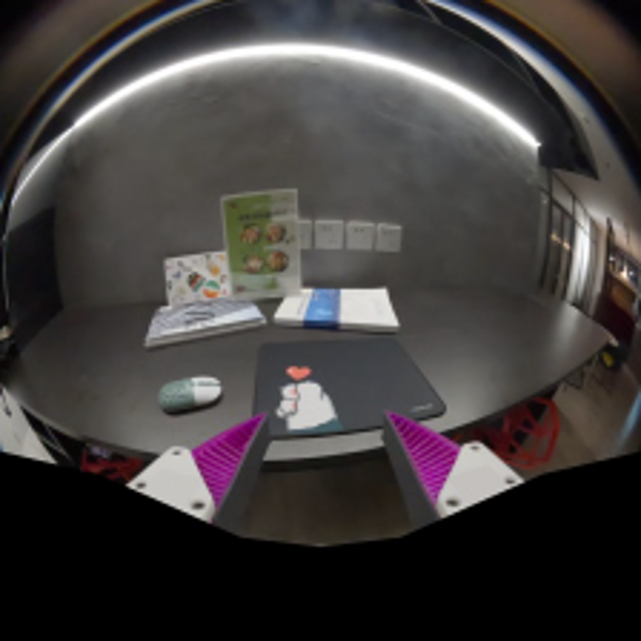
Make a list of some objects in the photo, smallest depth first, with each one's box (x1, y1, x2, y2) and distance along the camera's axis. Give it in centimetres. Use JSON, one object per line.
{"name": "green and white computer mouse", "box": [157, 378, 223, 412], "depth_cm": 31.2}
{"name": "black mouse pad", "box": [255, 338, 446, 438], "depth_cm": 39.0}
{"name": "gray and white notebook", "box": [143, 298, 266, 349], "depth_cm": 54.8}
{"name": "white book with blue band", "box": [275, 289, 401, 332], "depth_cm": 63.7}
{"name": "green menu sign", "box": [220, 189, 300, 300], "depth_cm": 64.0}
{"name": "white card with colorful stickers", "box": [166, 252, 229, 306], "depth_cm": 68.8}
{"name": "white wall socket", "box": [298, 220, 312, 249], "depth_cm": 73.0}
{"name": "white wall socket", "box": [315, 220, 343, 249], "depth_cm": 74.8}
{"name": "white wall socket", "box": [346, 220, 375, 252], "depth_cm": 76.5}
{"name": "white wall socket", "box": [375, 223, 403, 252], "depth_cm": 78.0}

